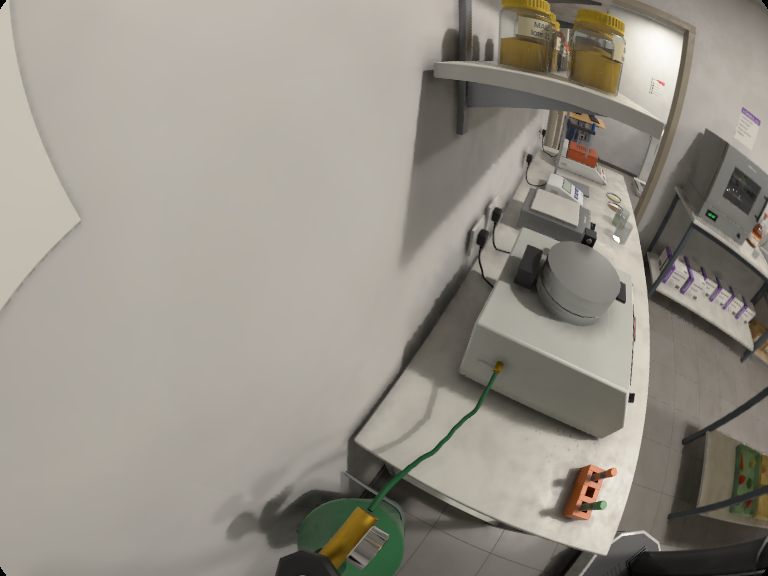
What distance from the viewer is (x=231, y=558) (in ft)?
0.966

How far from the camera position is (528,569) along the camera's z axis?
725 mm

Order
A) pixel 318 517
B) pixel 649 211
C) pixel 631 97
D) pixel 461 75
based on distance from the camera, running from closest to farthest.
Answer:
pixel 461 75, pixel 318 517, pixel 649 211, pixel 631 97

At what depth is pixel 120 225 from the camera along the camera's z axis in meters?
0.098

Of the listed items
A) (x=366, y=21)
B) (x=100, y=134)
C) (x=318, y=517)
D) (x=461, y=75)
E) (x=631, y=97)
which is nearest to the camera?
(x=100, y=134)

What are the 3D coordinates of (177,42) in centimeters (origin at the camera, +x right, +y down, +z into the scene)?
(-10.2, -12.1, 7.6)

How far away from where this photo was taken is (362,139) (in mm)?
230

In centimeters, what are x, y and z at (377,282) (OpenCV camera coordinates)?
(-0.8, -0.7, 36.7)

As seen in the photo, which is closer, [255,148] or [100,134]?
[100,134]

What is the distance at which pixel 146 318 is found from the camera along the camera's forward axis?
128 mm

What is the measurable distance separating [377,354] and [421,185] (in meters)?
0.278

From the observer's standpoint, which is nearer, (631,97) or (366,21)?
(366,21)

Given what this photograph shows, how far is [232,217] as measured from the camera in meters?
0.159

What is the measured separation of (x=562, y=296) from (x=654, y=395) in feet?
5.829

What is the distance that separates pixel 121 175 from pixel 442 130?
0.372 metres

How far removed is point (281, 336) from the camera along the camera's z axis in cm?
24.6

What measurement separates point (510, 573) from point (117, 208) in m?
1.629

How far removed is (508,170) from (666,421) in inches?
72.94

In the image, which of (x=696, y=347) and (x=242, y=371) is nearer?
(x=242, y=371)

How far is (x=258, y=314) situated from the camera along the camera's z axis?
212mm

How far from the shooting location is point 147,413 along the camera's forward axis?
14.0 cm

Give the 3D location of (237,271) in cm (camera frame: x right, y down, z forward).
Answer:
(-10.1, -1.1, 17.9)

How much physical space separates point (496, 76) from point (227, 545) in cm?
72.3
